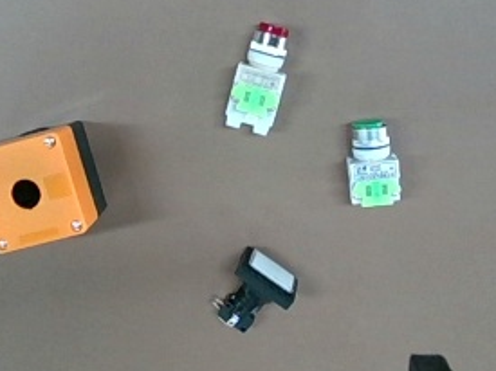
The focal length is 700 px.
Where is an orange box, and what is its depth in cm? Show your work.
Position in the image: (35, 182)
Endpoints: (22, 136), (52, 240)
Size in pixels = sqrt((52 - 22)^2 + (240 - 136)^2) = 108 px
Actual size ≈ 7.8 cm
Depth = focal length * actual size / size in pixels = 700 * 7.8 / 108 = 50.6 cm
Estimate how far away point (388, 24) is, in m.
0.536
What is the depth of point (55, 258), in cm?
57.4
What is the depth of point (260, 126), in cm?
53.0
